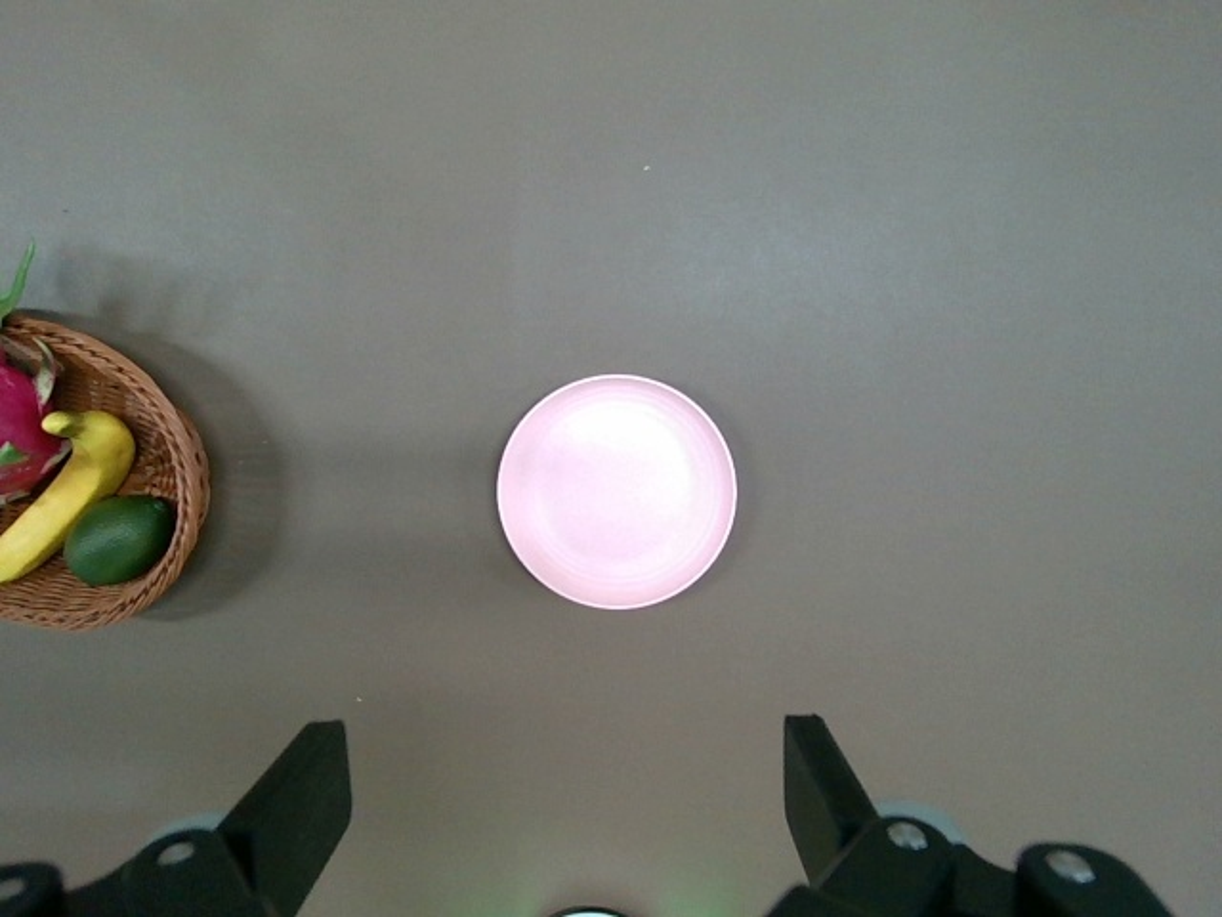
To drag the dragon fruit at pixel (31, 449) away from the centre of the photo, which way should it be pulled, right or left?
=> left
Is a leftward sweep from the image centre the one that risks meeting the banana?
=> yes
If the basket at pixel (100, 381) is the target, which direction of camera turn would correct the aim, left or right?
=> left
